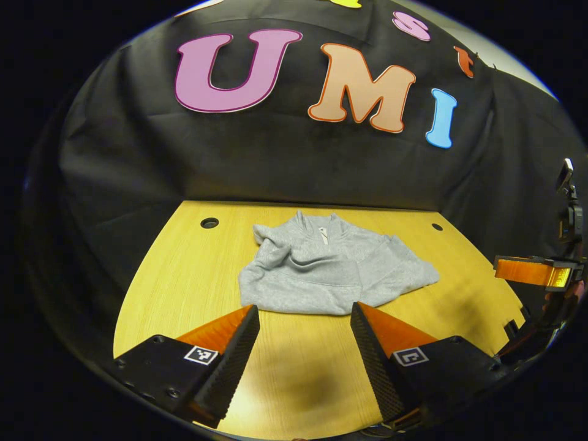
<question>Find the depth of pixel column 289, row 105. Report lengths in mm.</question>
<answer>430 millimetres</answer>
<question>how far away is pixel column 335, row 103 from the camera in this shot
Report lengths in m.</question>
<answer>0.437 metres</answer>
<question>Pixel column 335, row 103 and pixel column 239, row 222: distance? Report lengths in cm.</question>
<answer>46.2 centimetres</answer>
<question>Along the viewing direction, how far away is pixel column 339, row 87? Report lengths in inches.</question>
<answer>15.9 inches</answer>
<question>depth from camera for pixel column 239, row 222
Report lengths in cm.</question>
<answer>54.0 centimetres</answer>
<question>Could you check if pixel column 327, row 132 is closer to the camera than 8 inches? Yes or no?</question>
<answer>No</answer>
